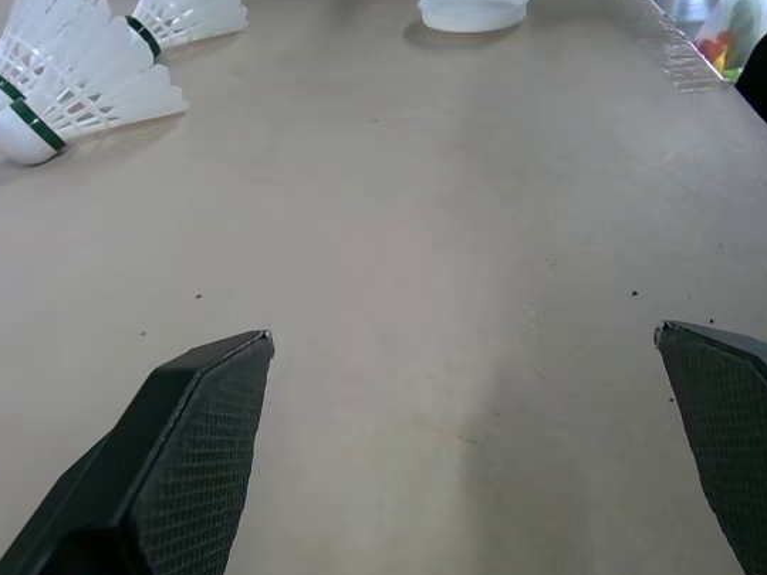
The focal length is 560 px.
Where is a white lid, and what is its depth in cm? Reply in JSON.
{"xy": [470, 7], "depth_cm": 34.3}
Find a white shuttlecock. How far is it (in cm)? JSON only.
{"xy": [108, 85], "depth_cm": 25.7}
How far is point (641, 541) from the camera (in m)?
0.108
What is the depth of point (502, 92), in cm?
26.4
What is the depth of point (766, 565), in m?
0.069
